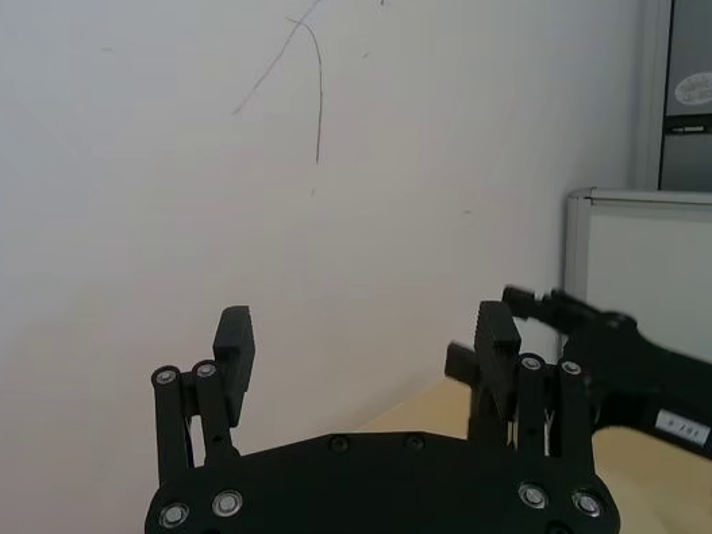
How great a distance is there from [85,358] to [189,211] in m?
0.105

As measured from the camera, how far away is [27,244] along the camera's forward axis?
271mm

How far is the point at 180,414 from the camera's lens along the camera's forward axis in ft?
0.441

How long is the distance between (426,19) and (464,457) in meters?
0.398

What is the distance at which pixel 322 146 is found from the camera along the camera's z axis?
1.260 ft

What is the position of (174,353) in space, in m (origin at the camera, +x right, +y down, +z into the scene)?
(-0.118, 0.056, 0.346)

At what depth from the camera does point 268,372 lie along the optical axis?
0.405 m

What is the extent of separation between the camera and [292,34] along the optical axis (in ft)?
1.126

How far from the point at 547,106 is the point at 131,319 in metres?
0.506

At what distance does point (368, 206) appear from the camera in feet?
1.418

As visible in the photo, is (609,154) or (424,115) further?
(609,154)

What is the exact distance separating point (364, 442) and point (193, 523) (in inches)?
1.48

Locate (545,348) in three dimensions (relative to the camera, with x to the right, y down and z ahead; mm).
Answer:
(267, 114, 757)

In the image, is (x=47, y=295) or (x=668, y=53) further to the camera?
(x=668, y=53)

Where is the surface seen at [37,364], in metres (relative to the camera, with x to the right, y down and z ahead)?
(-0.176, 0.054, 0.289)

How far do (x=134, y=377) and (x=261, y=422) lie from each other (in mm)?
117

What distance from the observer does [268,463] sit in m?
0.111

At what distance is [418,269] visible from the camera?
0.502 metres

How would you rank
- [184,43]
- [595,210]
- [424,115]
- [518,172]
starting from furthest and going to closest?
[595,210]
[518,172]
[424,115]
[184,43]

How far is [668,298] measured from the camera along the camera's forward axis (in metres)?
0.696

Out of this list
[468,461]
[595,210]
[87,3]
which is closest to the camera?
[468,461]

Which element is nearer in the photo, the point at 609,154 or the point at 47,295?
the point at 47,295

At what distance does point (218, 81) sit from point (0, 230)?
145 mm
